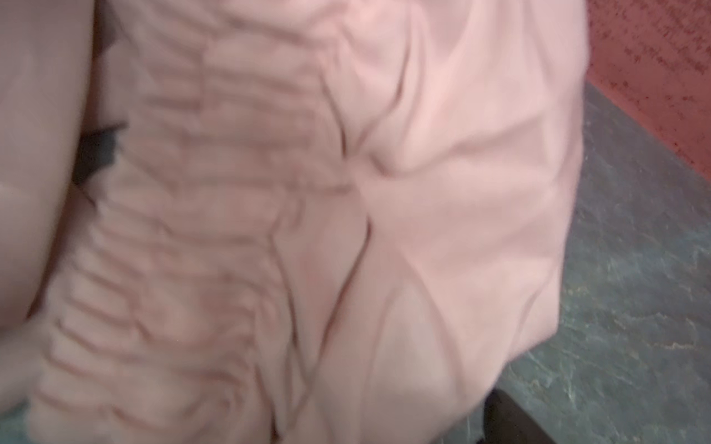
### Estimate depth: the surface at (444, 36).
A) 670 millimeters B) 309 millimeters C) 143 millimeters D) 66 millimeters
D)

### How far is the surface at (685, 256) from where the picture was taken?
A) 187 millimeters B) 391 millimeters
B)

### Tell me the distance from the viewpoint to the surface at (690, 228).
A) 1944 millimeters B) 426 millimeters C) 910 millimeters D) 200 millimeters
B)

